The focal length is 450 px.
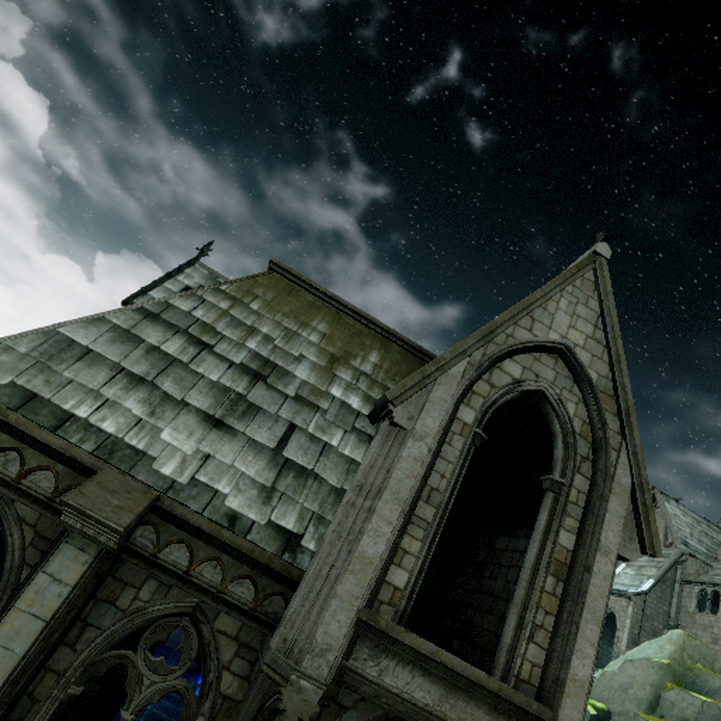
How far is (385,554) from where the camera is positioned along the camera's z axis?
6.60 metres

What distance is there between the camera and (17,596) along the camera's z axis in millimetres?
6099

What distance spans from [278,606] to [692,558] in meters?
40.4

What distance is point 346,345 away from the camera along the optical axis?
436 inches

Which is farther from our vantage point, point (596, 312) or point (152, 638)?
point (596, 312)

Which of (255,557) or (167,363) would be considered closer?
(255,557)

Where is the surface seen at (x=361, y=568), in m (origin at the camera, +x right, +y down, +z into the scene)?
(0.03, 2.96, 6.36)

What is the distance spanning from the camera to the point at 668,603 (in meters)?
33.3

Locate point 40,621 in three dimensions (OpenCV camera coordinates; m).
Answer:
(-4.09, 3.36, 5.94)

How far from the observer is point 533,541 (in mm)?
7518

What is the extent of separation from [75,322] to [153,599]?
499 centimetres

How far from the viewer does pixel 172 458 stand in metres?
7.47

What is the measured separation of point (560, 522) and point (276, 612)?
484 cm

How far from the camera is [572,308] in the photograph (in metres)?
9.04

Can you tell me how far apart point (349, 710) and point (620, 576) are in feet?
128

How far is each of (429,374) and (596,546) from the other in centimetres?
399

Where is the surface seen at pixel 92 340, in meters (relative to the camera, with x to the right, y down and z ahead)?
(-4.81, -0.34, 8.33)

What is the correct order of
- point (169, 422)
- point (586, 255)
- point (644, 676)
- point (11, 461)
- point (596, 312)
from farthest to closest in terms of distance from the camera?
1. point (644, 676)
2. point (586, 255)
3. point (596, 312)
4. point (169, 422)
5. point (11, 461)

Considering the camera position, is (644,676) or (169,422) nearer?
(169,422)

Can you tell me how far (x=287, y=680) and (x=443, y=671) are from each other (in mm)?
2189

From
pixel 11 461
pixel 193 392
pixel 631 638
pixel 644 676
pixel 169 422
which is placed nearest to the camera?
pixel 11 461

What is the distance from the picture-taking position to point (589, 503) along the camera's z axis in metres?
7.74

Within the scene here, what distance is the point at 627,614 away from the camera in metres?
32.3
